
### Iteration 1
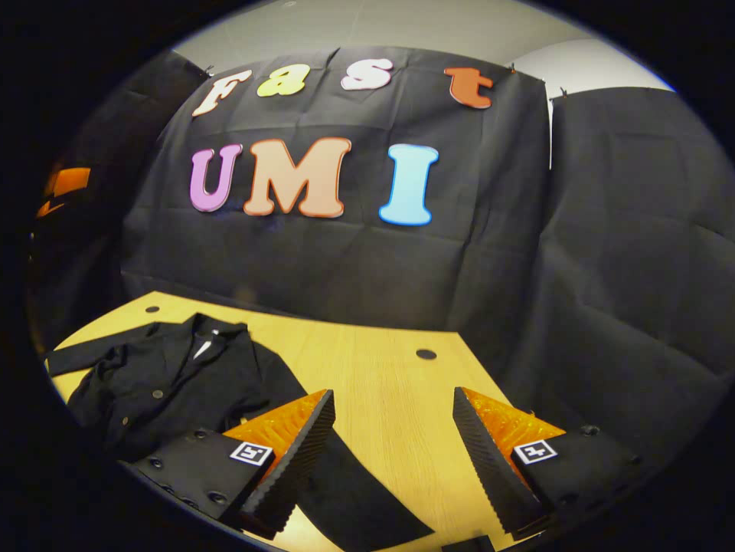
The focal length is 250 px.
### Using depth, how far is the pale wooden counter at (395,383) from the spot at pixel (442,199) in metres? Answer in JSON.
{"answer_m": 0.607}

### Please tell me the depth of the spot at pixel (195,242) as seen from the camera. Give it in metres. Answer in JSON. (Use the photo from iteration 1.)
{"answer_m": 0.845}


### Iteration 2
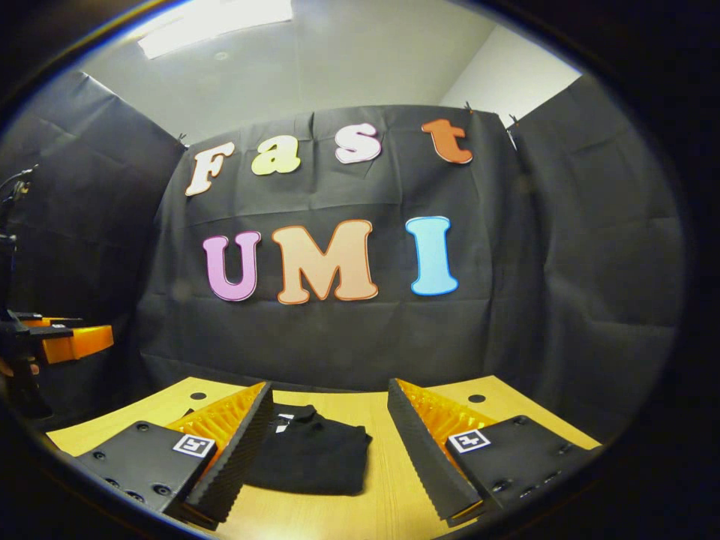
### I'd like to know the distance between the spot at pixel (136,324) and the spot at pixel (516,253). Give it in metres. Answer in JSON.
{"answer_m": 1.710}

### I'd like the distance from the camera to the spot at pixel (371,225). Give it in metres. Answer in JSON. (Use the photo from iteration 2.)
{"answer_m": 0.863}

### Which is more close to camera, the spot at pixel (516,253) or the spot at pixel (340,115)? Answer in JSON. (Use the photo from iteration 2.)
{"answer": "spot at pixel (516,253)"}

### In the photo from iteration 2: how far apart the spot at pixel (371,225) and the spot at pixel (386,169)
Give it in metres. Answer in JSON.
{"answer_m": 0.273}

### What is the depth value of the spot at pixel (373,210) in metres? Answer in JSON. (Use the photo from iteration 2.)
{"answer_m": 0.870}

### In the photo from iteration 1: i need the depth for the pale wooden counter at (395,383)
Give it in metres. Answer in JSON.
{"answer_m": 0.464}

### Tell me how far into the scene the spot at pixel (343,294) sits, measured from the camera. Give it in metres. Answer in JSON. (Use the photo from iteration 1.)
{"answer_m": 0.826}

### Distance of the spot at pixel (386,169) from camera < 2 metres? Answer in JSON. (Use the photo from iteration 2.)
{"answer": true}

